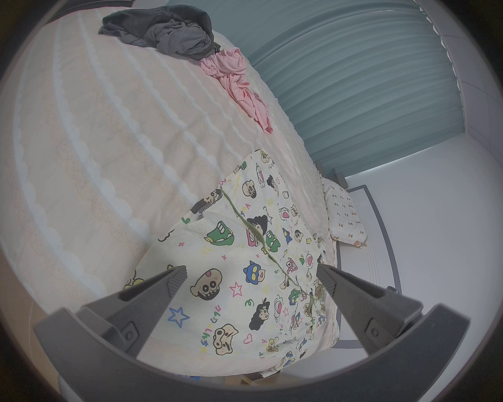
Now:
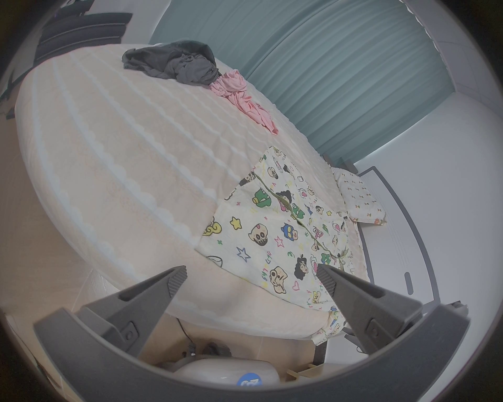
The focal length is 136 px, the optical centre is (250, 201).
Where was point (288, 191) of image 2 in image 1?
[264, 217]
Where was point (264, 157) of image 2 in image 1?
[243, 165]
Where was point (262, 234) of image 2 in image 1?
[212, 283]
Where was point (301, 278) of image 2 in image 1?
[257, 328]
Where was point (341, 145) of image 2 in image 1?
[336, 157]
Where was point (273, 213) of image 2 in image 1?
[237, 249]
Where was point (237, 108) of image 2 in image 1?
[227, 94]
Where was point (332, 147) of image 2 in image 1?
[327, 156]
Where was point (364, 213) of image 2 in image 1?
[346, 233]
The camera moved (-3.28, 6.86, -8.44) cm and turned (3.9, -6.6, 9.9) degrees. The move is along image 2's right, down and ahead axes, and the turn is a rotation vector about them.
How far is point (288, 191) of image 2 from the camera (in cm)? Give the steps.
In image 1: (264, 217)
Lens distortion: small
With the camera's turn undone = (264, 217) rotated by (-3.9, 6.6, -9.9) degrees = (284, 223)
Shift in y = 223 − 191 = 32 px
Pixels from centre = 223 − 201 = 22 px
Depth = (focal length × move down − pixels from centre × move ahead) ÷ shift = (136 × 6.86 − 22 × (-8.44)) ÷ 32 = (932.96 − (-185.68)) ÷ 32 = 1118.64 ÷ 32 = 35.0 cm
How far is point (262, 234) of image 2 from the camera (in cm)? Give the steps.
In image 1: (212, 283)
Lens distortion: too large to triangulate
Depth ≈ 24.4 cm
